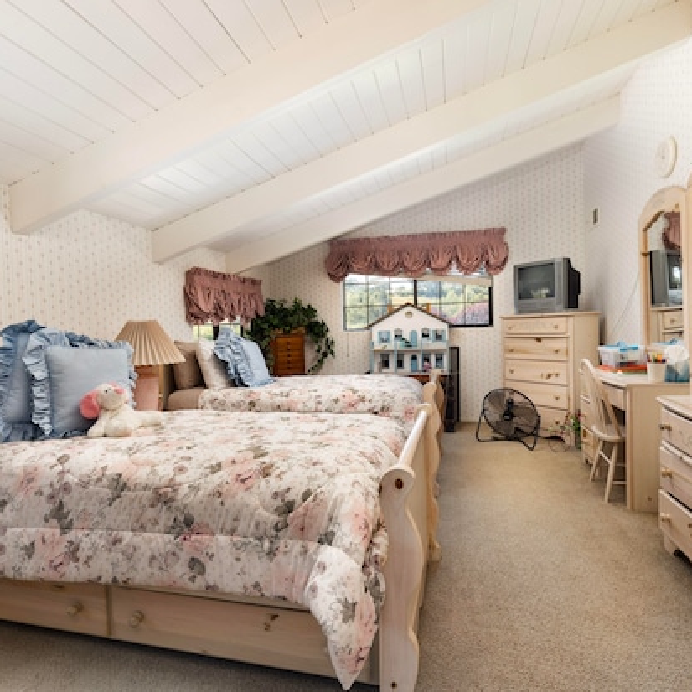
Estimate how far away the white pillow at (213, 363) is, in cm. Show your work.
Endpoints: (201, 339), (221, 388)
Real size ≈ 42.0 cm
Size in the image = √((221 - 201)² + (388 - 339)²) = 53 px
Focal length ≈ 460 px
Distance = focal length × real size / size in the image = 460 × 42.0 / 53 = 364.5 cm
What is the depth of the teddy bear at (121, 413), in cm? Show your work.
Endpoints: (80, 413), (162, 413)
Real size ≈ 35.1 cm
Size in the image = 162 - 80 = 82 px
Distance = focal length × real size / size in the image = 460 × 35.1 / 82 = 196.9 cm
